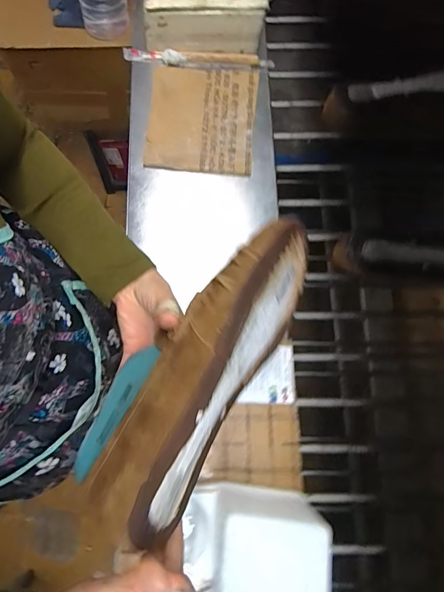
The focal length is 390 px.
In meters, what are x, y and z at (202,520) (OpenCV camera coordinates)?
(-0.026, 0.262, 0.478)

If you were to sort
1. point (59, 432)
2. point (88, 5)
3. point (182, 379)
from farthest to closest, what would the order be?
1. point (88, 5)
2. point (59, 432)
3. point (182, 379)

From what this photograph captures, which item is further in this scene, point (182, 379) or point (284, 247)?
point (284, 247)

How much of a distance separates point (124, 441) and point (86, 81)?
82.6cm

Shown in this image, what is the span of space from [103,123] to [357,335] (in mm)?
841

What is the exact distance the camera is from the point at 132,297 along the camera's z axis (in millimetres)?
382

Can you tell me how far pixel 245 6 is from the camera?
0.57 metres

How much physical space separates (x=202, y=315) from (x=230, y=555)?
27.9 cm

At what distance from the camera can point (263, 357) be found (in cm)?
34.6

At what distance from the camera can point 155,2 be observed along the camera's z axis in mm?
559

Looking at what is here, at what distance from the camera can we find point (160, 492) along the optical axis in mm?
283

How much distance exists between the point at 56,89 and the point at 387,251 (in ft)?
2.62

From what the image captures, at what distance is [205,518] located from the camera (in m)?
0.48

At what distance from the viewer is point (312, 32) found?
0.74 m

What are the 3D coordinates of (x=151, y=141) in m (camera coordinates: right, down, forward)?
(-0.115, -0.251, 0.598)

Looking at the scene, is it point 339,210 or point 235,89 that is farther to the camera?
point 339,210

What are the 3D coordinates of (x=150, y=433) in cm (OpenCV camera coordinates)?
(-5.3, 9.8, 28.1)

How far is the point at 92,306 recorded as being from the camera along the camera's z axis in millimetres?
424

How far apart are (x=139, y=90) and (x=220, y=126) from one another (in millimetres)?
154

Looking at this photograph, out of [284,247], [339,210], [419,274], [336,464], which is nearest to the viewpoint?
[284,247]

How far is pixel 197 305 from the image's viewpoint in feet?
1.03

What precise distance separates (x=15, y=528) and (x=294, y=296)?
49.92 inches
